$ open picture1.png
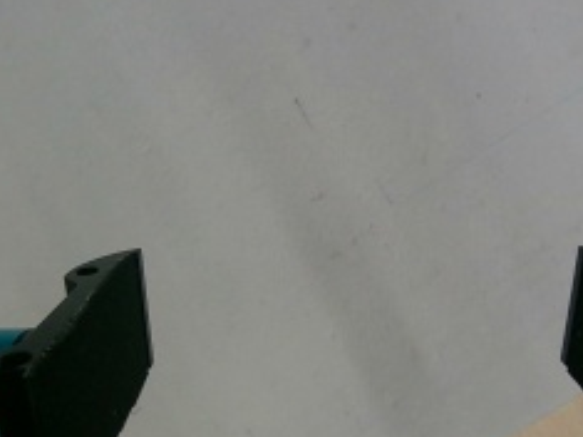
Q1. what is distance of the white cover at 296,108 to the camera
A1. 0.252 m.

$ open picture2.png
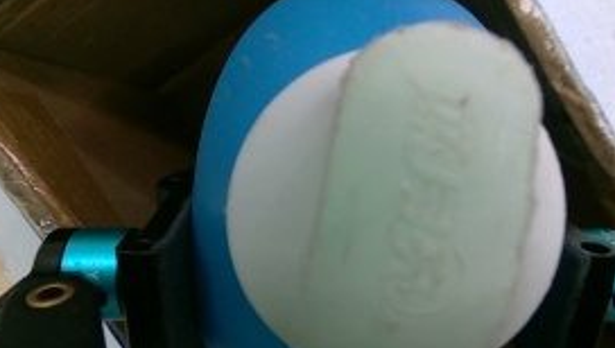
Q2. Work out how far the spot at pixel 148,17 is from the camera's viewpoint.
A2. 0.153 m.

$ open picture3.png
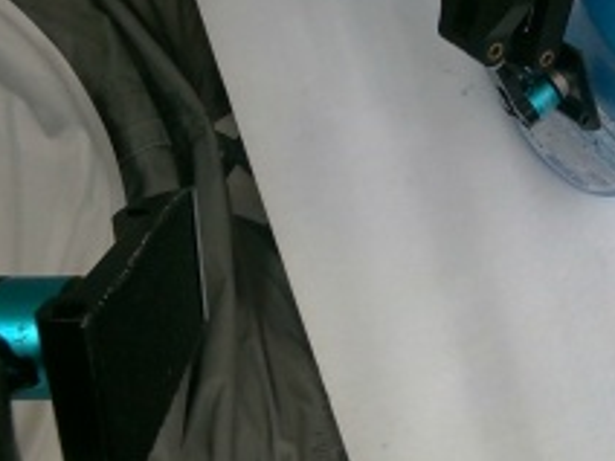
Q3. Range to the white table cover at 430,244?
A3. 0.331 m.

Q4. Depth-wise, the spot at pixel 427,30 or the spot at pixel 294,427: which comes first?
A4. The spot at pixel 427,30.

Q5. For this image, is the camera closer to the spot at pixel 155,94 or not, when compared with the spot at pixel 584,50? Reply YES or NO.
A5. NO.

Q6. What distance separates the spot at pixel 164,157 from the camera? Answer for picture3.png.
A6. 0.372 m.

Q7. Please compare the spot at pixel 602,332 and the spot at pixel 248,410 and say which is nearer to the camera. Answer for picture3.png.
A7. The spot at pixel 602,332.

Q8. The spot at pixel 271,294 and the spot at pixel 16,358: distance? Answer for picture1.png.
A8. 0.186 m.

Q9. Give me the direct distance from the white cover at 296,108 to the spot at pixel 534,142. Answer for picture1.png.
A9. 0.113 m.

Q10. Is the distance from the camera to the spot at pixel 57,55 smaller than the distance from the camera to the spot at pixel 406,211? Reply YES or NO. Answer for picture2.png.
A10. NO.

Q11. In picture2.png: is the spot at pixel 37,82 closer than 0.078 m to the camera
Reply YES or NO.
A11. NO.

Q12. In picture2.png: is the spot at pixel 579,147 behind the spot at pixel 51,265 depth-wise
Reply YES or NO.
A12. YES.

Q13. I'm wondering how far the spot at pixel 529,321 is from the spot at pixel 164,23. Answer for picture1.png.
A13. 0.220 m.

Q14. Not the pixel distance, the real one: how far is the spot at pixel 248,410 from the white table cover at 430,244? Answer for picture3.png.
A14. 0.147 m.

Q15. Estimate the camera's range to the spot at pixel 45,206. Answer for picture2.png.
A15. 0.091 m.

